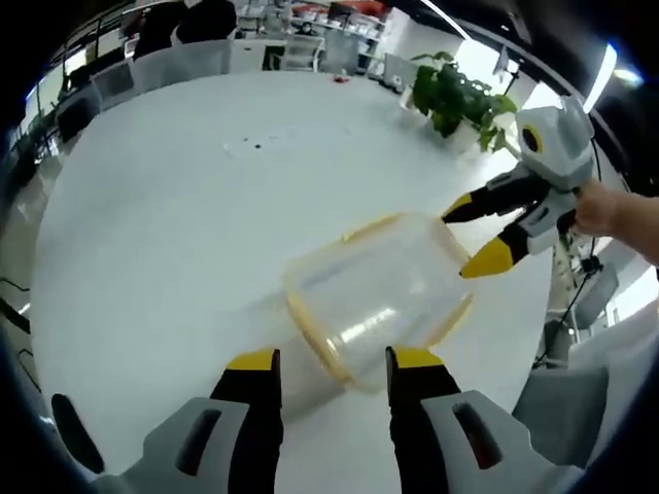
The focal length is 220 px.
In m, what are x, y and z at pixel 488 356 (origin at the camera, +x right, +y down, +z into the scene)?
(0.213, 0.151, 0.220)

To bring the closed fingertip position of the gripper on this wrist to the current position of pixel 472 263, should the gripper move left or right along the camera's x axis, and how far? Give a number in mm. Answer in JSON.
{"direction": "right", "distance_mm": 118}

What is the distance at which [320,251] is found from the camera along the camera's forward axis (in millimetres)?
239

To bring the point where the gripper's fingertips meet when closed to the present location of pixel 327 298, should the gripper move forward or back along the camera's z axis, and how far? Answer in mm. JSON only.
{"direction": "forward", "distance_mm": 88}

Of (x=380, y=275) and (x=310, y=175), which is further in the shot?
(x=310, y=175)

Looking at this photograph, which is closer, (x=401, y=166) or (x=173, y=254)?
(x=173, y=254)

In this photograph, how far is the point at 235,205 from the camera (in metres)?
0.241

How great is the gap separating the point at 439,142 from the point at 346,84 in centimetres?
44.8

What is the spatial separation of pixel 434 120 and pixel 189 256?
2.239 feet

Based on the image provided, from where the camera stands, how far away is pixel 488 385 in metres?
0.195

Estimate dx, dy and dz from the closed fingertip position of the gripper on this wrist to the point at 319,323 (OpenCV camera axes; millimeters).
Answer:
(-12, 20, 71)

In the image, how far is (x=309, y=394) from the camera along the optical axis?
0.515 ft

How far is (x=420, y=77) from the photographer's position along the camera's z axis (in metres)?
0.442

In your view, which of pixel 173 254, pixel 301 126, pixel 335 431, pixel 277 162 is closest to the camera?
pixel 335 431

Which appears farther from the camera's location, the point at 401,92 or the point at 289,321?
the point at 401,92

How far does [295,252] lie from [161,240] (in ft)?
0.520

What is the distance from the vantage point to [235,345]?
16.2cm

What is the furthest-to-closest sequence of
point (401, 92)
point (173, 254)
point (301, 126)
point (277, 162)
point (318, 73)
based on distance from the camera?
point (401, 92) → point (318, 73) → point (301, 126) → point (277, 162) → point (173, 254)

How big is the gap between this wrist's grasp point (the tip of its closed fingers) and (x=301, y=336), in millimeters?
73

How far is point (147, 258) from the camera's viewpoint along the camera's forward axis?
17.2 centimetres

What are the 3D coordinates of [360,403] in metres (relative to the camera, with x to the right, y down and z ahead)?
(0.024, 0.143, 0.162)

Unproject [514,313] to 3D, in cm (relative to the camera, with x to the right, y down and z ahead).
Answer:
(31.8, 11.7, 27.8)

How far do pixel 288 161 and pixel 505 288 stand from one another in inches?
16.96

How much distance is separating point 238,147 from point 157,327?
28.6cm

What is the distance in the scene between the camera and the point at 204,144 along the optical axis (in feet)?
0.951

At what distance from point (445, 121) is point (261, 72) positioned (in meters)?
0.692

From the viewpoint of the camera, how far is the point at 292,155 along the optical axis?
323mm
